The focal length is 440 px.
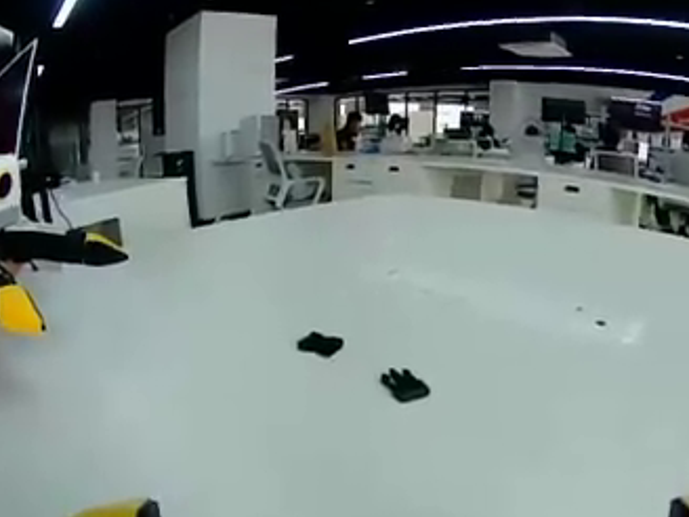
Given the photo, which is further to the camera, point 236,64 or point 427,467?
point 236,64

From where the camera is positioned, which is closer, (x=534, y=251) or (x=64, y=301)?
(x=64, y=301)

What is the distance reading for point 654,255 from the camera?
1.772 ft

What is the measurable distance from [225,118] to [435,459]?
4956mm

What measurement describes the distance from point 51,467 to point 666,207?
169.65 inches

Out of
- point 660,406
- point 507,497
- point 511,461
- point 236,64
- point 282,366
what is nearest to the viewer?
point 507,497

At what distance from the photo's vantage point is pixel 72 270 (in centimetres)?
59.6

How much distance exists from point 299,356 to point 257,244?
0.353 m

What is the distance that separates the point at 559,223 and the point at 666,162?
349.1 cm

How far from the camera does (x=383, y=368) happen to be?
280 mm

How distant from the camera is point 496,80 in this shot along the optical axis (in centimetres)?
512.2

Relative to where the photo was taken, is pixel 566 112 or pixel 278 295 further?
pixel 566 112

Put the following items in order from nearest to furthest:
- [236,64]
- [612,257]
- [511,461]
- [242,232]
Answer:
[511,461]
[612,257]
[242,232]
[236,64]

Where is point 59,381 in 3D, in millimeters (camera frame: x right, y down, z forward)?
(-221, 83, 280)

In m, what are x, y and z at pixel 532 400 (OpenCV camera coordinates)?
(0.108, 0.081, 0.232)

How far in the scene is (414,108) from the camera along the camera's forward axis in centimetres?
546.0

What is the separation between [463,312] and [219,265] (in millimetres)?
313

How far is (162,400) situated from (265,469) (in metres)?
0.101

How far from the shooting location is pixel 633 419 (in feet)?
0.659

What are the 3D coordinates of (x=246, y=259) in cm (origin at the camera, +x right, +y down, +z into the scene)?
(-12.5, -0.1, 56.1)

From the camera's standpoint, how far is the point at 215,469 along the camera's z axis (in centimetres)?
19.4

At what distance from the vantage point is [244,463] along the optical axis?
0.651 feet

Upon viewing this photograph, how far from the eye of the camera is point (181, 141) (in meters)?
4.810
